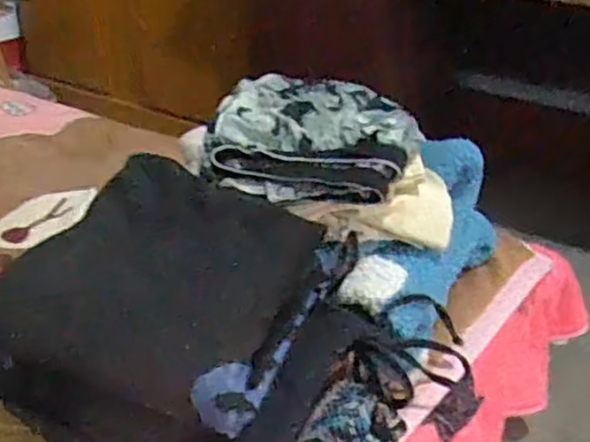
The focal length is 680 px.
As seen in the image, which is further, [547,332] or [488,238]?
[547,332]

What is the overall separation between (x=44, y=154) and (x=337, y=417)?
0.642 m

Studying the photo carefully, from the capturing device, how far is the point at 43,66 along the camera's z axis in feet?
6.979

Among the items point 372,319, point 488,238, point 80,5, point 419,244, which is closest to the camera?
point 372,319

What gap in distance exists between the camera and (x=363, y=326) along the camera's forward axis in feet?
1.731

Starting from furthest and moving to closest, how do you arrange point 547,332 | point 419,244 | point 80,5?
point 80,5
point 547,332
point 419,244

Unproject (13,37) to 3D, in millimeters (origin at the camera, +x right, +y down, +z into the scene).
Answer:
(-883, -577, 2103)

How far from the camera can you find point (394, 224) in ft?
1.896

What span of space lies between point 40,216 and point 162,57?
119.1 centimetres

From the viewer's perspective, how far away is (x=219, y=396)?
39.9 cm

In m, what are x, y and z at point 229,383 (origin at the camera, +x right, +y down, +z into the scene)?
(-0.039, 0.098, 0.407)

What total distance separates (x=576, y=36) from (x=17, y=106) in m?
1.016

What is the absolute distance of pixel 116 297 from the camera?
1.629 ft

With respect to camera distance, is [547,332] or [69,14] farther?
[69,14]

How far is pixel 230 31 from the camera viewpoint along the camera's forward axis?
1.721 m

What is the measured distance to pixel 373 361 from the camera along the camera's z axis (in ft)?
1.690

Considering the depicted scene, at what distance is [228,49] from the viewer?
5.723 feet

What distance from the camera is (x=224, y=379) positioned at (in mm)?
407

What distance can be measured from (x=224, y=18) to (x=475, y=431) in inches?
53.85

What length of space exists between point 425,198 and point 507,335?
0.642 feet

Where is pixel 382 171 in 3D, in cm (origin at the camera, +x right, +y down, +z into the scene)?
(6.9, -3.9, 53.5)

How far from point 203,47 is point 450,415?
4.655 feet

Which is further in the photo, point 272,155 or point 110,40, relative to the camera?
point 110,40
